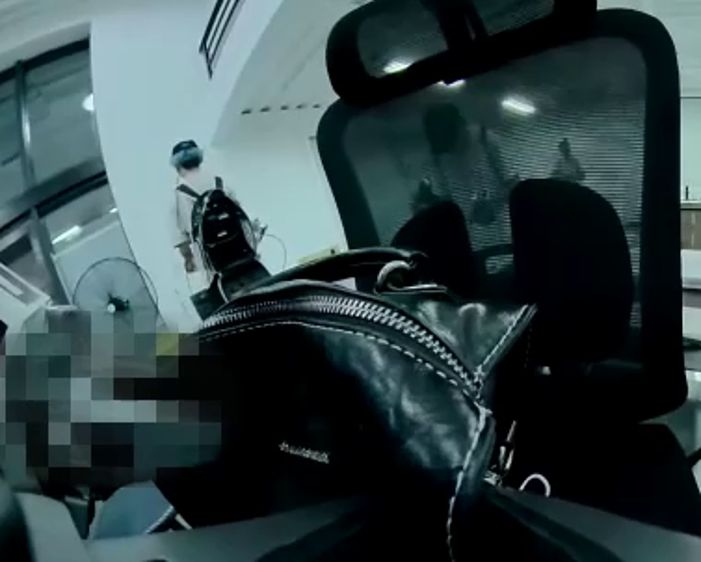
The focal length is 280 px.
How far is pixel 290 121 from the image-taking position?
11.065ft

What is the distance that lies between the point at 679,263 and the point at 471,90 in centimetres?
33.5

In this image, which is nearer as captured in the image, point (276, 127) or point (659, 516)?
point (659, 516)

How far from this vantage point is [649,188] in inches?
7.67

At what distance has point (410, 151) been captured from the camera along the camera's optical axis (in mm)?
393

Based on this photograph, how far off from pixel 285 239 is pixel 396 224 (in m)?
3.18

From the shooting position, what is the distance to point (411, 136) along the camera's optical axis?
0.39 meters

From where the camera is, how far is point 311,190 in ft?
11.68

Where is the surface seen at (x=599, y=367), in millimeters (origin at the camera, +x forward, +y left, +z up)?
(237, -295, -94)

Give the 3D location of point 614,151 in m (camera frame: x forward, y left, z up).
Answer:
(0.220, -0.273, 0.167)

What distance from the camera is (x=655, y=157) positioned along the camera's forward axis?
0.19 m

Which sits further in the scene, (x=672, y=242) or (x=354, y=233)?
(x=354, y=233)

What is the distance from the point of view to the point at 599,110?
0.23m

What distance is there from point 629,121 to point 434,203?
26.2 centimetres

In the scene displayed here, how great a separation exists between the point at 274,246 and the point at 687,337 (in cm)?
359.2

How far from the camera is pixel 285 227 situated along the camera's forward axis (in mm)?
3451

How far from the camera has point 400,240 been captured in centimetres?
40.0

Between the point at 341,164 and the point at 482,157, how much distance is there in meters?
0.23

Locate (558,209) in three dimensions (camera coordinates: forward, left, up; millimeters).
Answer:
(261, -224, 93)

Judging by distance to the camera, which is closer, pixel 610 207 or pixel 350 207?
pixel 610 207

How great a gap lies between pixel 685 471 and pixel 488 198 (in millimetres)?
411

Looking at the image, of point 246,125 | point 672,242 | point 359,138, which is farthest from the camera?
point 246,125

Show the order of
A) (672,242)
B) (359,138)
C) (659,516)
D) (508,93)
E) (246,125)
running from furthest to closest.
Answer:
1. (246,125)
2. (359,138)
3. (508,93)
4. (672,242)
5. (659,516)
